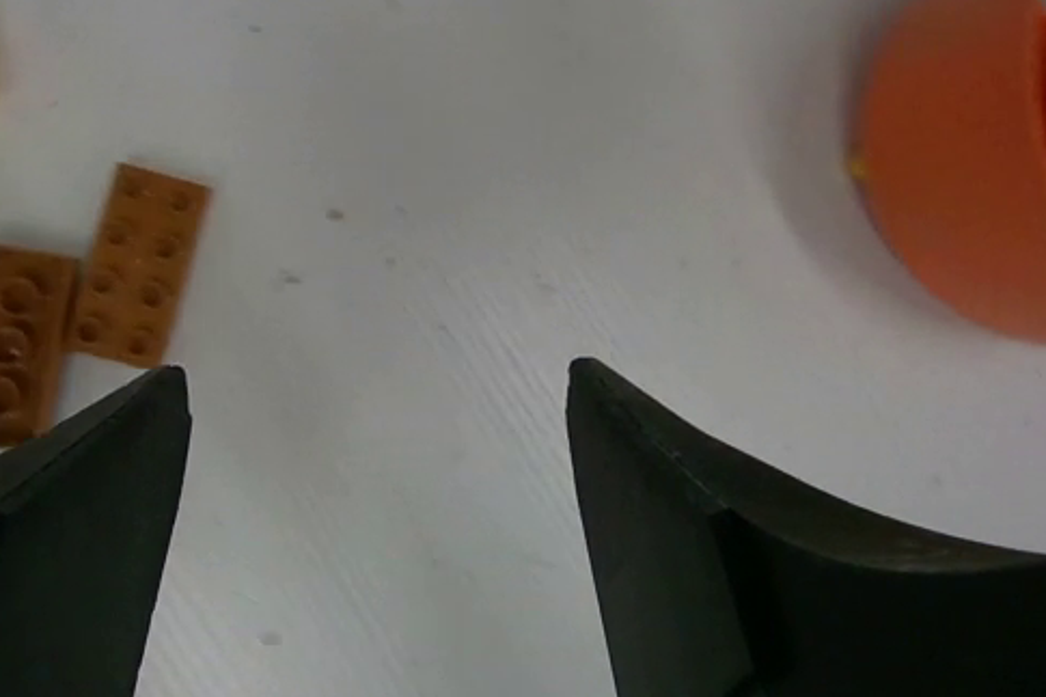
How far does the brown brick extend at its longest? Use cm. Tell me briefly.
I'd put the brown brick at 6.3 cm.

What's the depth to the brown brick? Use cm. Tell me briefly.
Estimated at 27.7 cm.

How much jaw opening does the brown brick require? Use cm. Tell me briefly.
Around 3.2 cm, I'd say.

